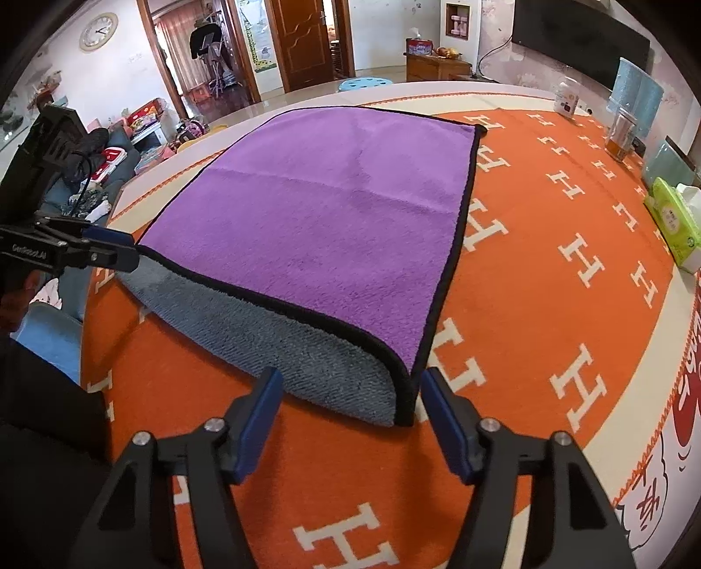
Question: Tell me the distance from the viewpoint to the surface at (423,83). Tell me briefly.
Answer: Somewhere near 38.2 centimetres.

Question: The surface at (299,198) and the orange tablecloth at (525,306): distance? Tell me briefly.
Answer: About 19.4 centimetres, straight-line.

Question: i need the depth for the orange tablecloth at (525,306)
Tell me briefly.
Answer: The depth is 15.5 centimetres.

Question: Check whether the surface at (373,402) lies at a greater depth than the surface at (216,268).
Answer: no

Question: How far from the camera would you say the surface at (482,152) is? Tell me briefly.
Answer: The depth is 24.2 centimetres.

